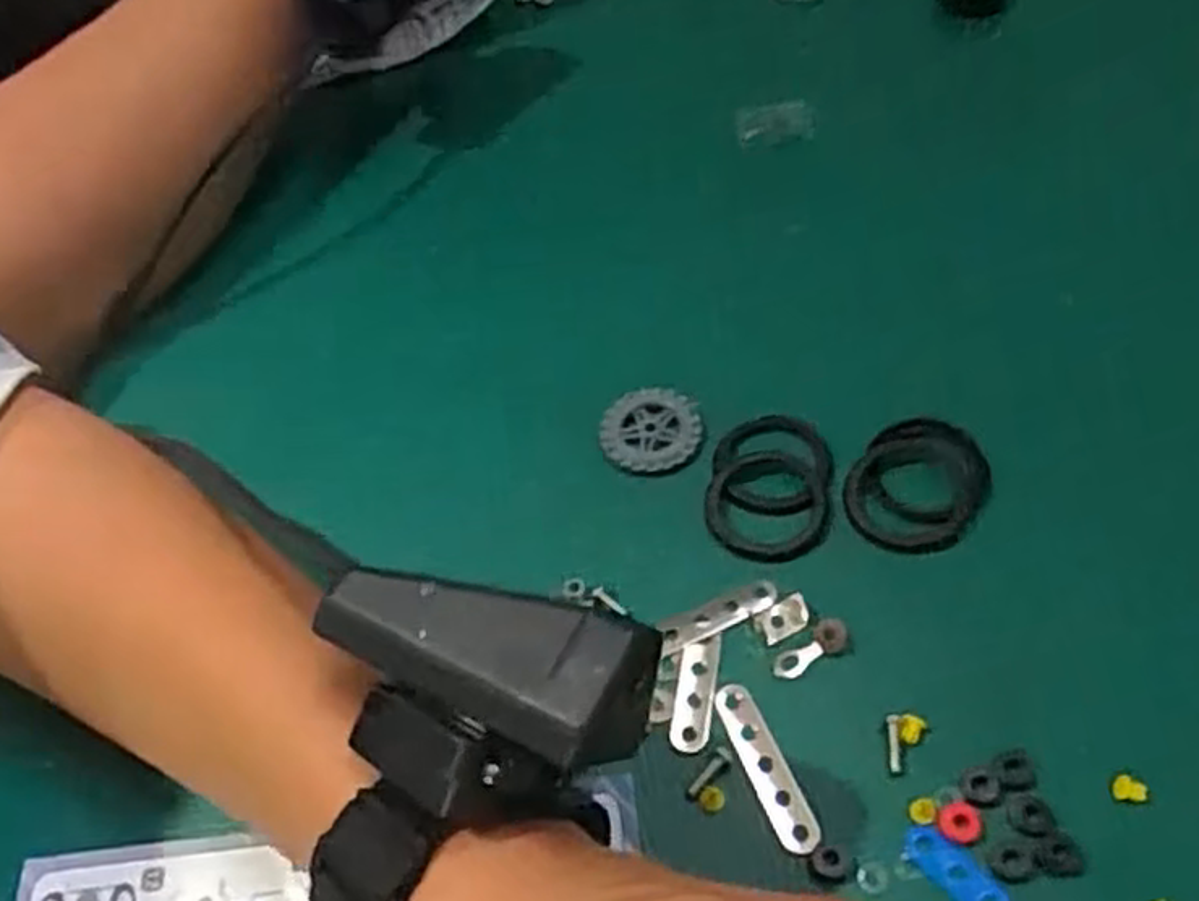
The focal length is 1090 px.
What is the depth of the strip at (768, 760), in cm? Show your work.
Endpoints: (723, 685), (810, 854)
Real span ≈ 5.2 cm
Span in the image = √((810 - 723)² + (854 - 685)²) = 190 px
Depth = focal length · real span / span in the image = 1090 · 5.2 / 190 = 29.8 cm
